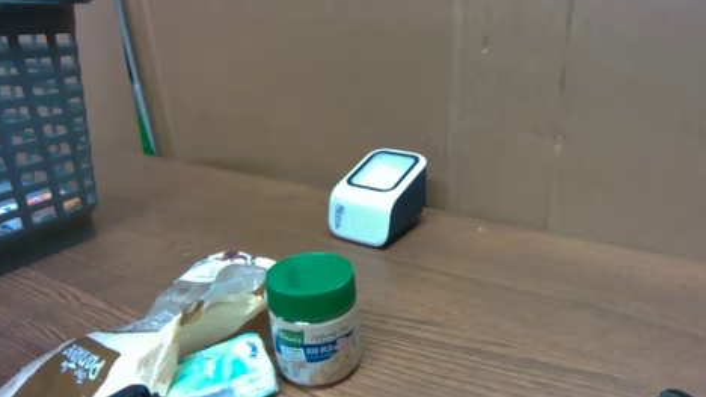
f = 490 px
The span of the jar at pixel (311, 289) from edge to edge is 2.5 inches.
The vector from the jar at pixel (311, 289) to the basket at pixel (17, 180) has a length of 16.3 inches.
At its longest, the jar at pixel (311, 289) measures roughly 3.9 inches.
